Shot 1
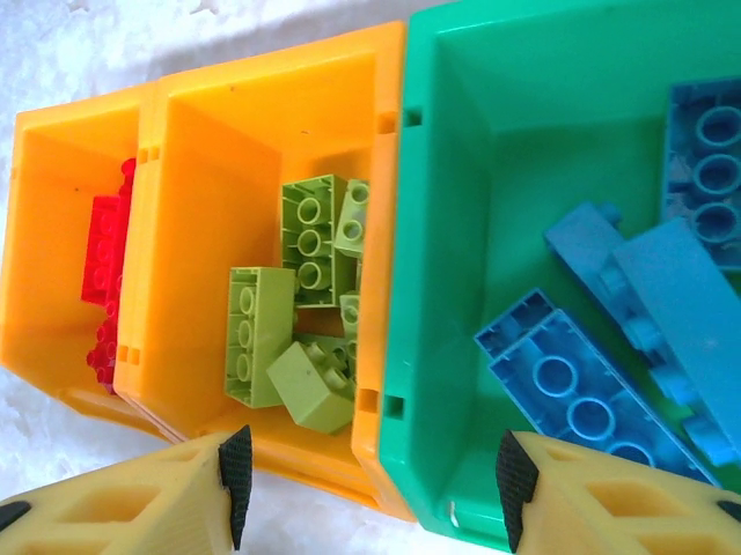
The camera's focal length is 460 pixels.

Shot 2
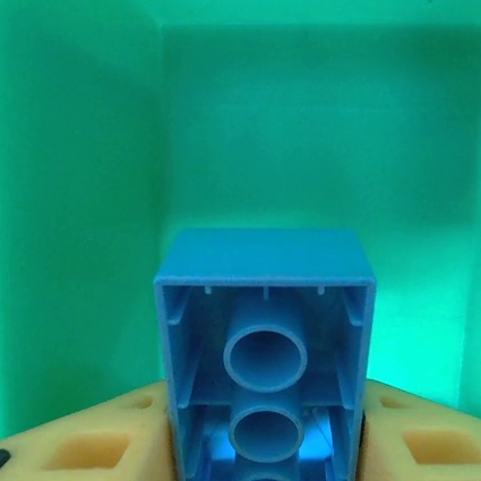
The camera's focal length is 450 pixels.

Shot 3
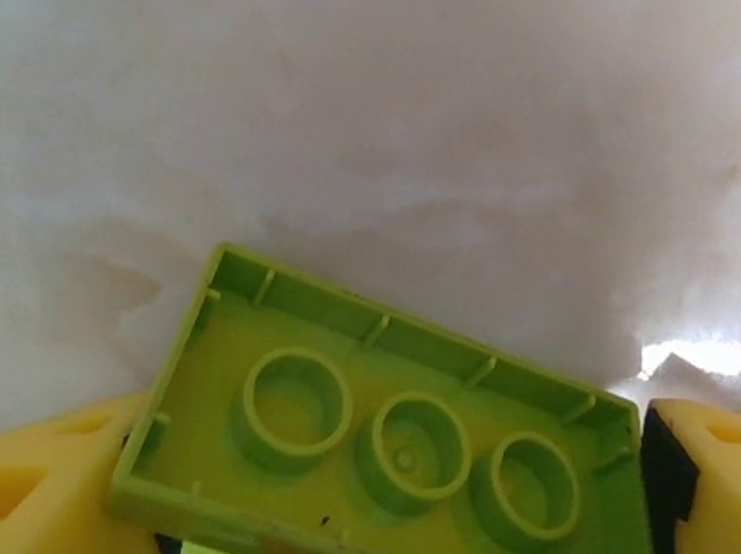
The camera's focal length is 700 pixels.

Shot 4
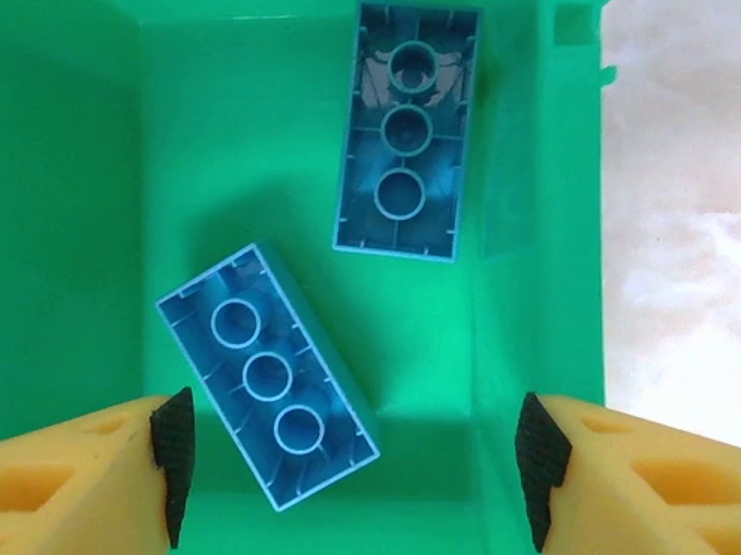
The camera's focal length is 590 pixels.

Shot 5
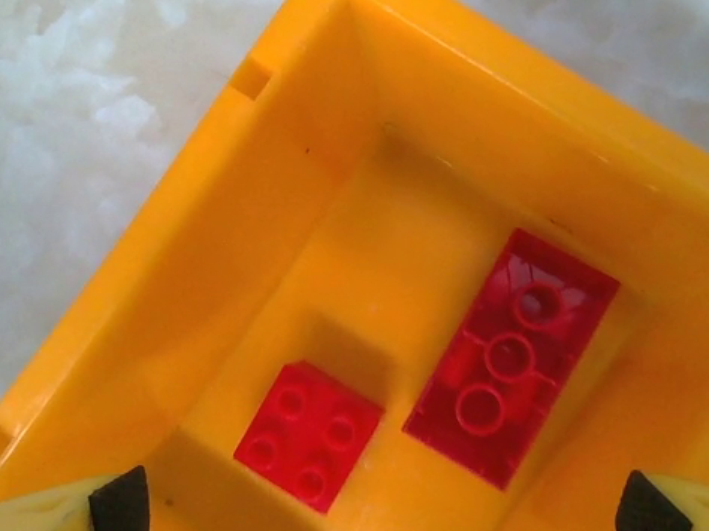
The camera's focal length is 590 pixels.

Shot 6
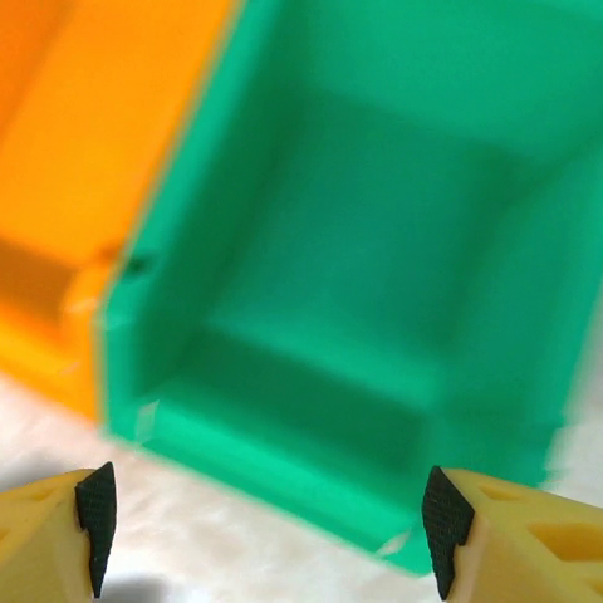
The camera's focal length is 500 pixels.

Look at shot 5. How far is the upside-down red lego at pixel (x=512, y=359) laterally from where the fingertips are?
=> 1.4 inches to the right
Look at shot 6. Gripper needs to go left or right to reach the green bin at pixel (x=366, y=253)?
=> right
